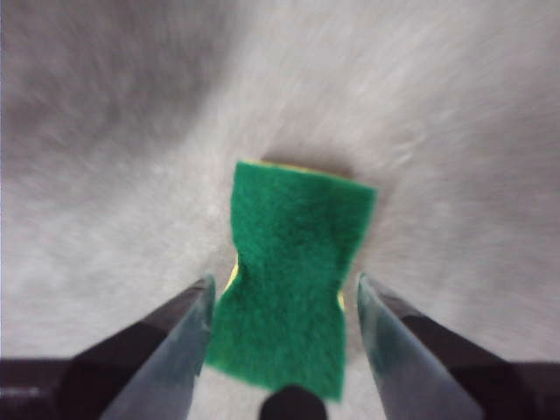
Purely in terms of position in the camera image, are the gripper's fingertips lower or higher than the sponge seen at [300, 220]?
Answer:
lower
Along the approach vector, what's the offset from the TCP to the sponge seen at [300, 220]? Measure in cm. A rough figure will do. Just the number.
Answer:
5
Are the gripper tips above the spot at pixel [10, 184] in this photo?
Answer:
no
